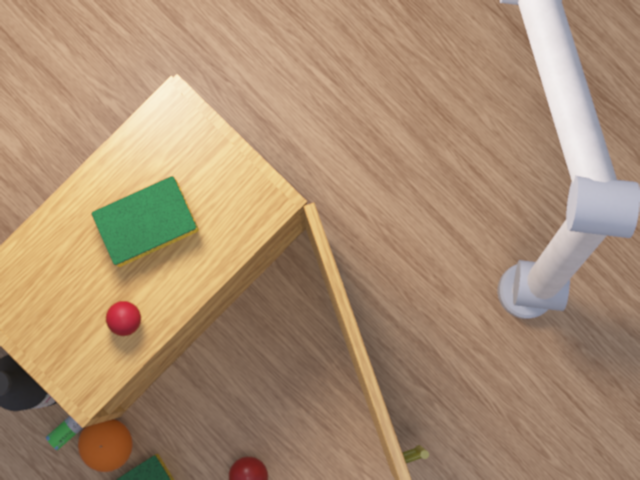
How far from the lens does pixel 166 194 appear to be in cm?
169.2

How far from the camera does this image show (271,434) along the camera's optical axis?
2025 mm

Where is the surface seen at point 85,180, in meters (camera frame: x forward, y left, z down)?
(1.731, 0.288, -0.073)

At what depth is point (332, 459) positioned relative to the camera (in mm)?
2022

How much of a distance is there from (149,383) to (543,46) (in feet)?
2.603

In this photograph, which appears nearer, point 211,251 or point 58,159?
point 211,251

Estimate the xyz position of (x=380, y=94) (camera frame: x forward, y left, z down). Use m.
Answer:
(2.067, -0.089, -0.213)

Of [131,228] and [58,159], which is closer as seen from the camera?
[131,228]

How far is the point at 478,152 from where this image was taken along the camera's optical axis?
6.757ft

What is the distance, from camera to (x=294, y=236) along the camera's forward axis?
2.036 m

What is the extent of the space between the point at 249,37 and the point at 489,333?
55.7 centimetres

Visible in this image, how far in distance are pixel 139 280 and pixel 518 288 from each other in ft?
1.655

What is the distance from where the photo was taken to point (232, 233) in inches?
67.94

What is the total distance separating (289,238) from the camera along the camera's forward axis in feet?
6.678

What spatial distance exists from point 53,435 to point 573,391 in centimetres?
74.6

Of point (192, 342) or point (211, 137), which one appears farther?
point (192, 342)

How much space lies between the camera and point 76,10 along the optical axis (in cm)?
207.8
